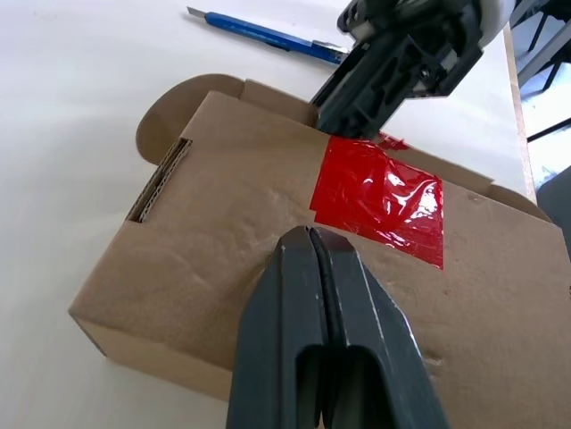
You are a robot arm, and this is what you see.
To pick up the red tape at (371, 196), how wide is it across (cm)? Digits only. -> 4.7
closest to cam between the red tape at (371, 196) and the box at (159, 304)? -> box
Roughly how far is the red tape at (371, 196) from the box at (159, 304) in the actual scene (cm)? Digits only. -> 7.6
